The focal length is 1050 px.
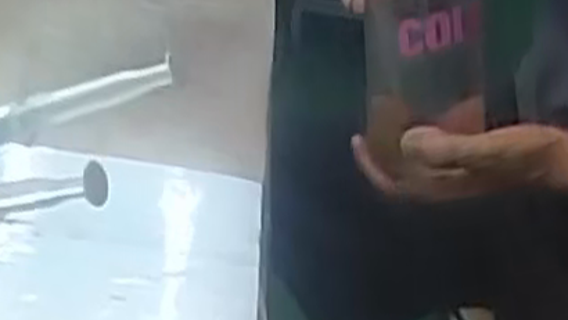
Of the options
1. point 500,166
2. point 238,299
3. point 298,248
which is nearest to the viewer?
point 238,299

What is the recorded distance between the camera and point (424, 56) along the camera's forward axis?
0.669m

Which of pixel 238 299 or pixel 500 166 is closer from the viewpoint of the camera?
pixel 238 299

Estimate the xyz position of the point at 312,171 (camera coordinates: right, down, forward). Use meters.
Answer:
(0.023, 0.009, 0.860)

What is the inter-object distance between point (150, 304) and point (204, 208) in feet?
0.232

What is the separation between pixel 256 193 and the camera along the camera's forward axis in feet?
1.762

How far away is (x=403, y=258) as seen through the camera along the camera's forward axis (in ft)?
2.958

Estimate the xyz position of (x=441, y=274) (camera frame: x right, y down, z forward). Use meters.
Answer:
(0.136, 0.099, 0.901)

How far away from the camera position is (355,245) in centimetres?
90.2

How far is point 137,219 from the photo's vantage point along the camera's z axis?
0.499m

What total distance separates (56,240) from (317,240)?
1.464 ft

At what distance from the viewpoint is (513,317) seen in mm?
749

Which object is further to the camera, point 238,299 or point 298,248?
point 298,248

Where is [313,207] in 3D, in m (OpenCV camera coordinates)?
(0.025, 0.040, 0.889)

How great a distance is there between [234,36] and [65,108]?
34.6 centimetres

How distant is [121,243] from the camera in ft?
1.582

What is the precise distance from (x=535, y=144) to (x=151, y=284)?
330 millimetres

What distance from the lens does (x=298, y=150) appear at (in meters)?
0.852

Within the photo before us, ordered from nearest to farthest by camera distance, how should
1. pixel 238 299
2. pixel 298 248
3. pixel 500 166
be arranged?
1. pixel 238 299
2. pixel 500 166
3. pixel 298 248

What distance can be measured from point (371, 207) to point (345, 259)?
68 mm

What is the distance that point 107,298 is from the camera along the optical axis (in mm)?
454

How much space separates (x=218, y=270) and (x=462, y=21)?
274mm
